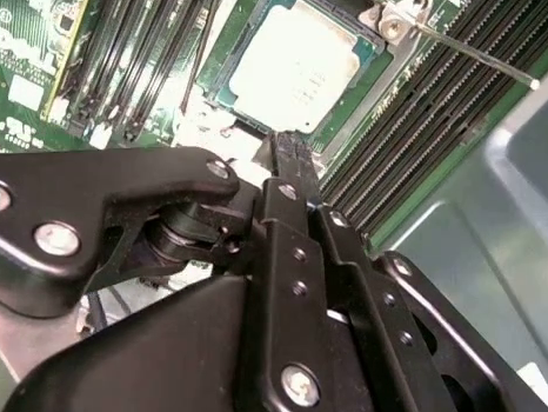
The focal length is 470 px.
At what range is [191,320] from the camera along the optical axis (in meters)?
0.07

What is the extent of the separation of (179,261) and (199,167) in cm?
2.3

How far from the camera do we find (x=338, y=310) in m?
0.11

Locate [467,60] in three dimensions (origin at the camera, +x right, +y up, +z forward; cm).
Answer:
(7.9, 5.9, 19.5)

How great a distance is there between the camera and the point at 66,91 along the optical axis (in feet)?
0.61

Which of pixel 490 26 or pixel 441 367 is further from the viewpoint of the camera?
pixel 490 26

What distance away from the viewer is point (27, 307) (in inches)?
2.61

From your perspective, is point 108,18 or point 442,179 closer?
point 108,18

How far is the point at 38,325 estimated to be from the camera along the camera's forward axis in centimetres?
6.7

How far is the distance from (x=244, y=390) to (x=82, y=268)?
3.0 cm

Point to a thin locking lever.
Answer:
[476, 53]

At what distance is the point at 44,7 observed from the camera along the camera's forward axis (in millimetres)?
182

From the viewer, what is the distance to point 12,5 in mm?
181

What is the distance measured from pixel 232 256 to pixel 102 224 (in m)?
0.05

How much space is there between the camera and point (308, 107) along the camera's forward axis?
0.20 meters

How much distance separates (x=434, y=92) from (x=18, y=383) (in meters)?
0.19

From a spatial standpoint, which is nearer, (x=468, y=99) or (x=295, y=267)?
(x=295, y=267)

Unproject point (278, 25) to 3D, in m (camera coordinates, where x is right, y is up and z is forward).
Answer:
(0.001, 0.069, 0.181)
